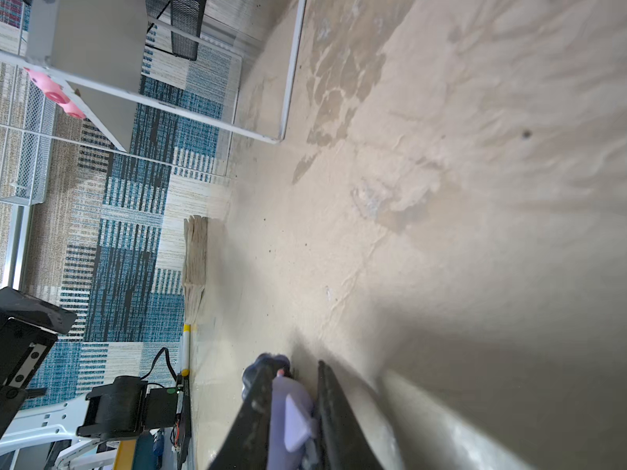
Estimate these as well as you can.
Tell which is farther away: the point at (123,396) or the point at (156,209). point at (156,209)
From the camera's viewpoint, is the point at (185,396) closer in than the point at (2,300)? Answer yes or no. No
Please report the distance between the lens and the point at (38,180). I need it in inches. Leave out the unit. 22
please estimate depth for the point at (397,405)
I need it in inches. Leave out the unit. 4
how far is the point at (2,300) from the point at (397,405) in real life
I need it in inches. Leave out the unit. 13
Determine whether the point at (516,337) is located at a distance greater than 1 in from the camera. Answer yes or no. Yes
